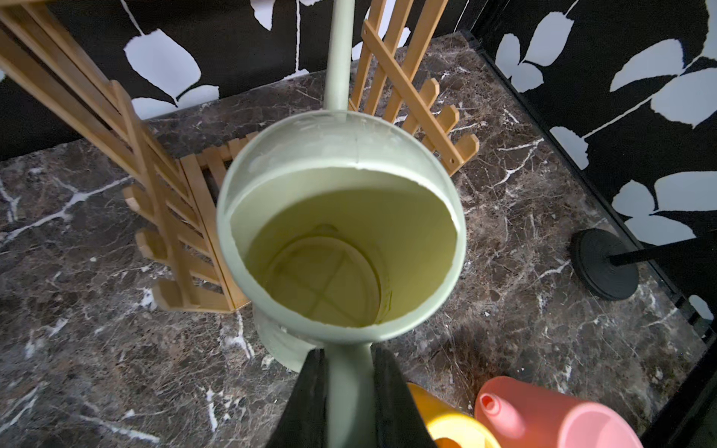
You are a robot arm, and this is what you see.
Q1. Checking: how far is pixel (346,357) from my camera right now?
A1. 74 millimetres

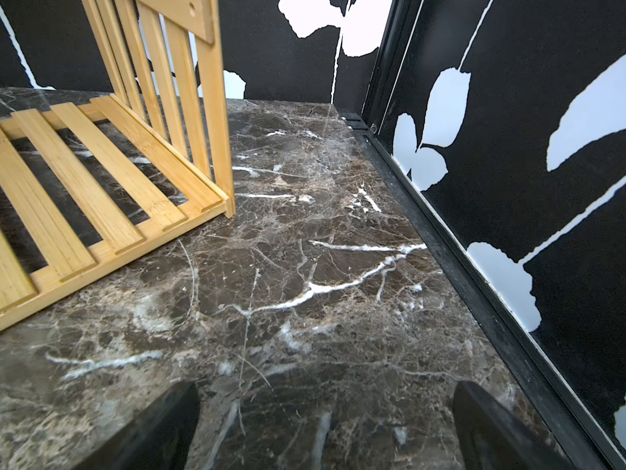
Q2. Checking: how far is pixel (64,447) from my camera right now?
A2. 130 millimetres

